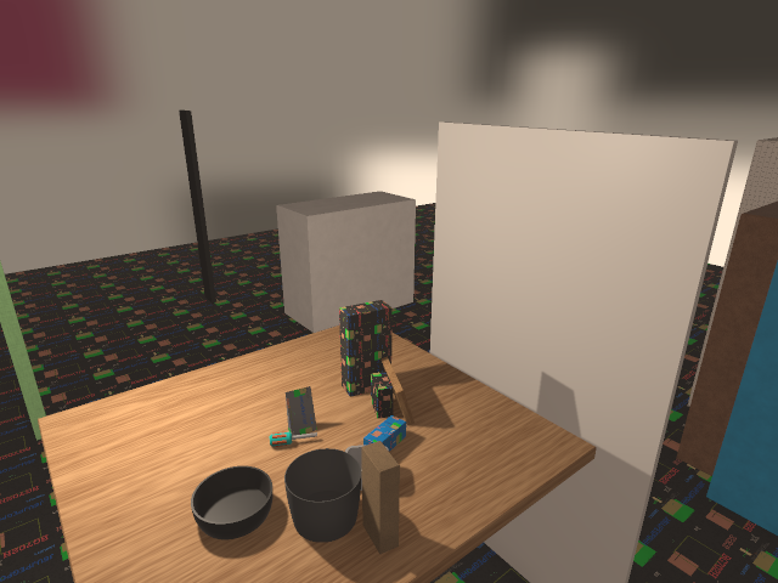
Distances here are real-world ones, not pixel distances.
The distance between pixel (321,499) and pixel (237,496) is 0.140 meters.
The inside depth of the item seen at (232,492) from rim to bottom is 0.036 meters.
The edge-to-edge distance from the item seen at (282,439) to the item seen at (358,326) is 0.152 meters.
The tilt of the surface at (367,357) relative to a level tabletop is 90°.
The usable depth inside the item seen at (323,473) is 0.079 meters.
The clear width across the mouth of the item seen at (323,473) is 0.113 meters.
